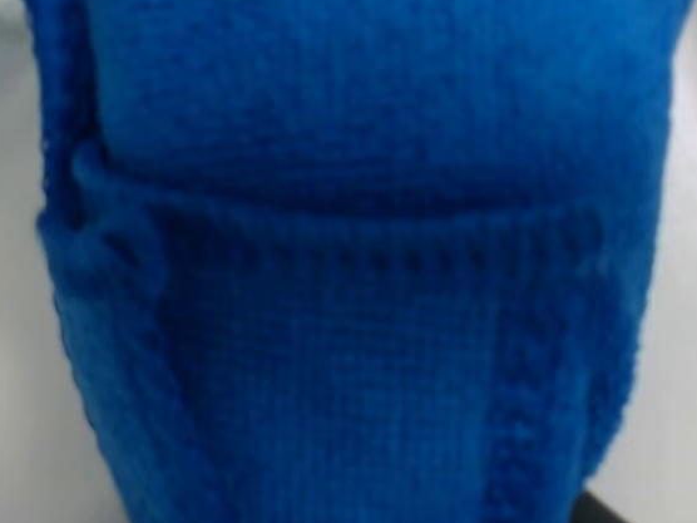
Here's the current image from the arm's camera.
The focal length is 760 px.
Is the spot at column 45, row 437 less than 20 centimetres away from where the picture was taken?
Yes.
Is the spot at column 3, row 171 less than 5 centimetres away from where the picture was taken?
No.
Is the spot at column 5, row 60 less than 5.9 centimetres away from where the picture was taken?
No.
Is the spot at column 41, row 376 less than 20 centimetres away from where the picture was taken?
Yes.
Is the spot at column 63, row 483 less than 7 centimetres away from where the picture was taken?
No.
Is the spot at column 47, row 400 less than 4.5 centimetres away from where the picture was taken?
No.
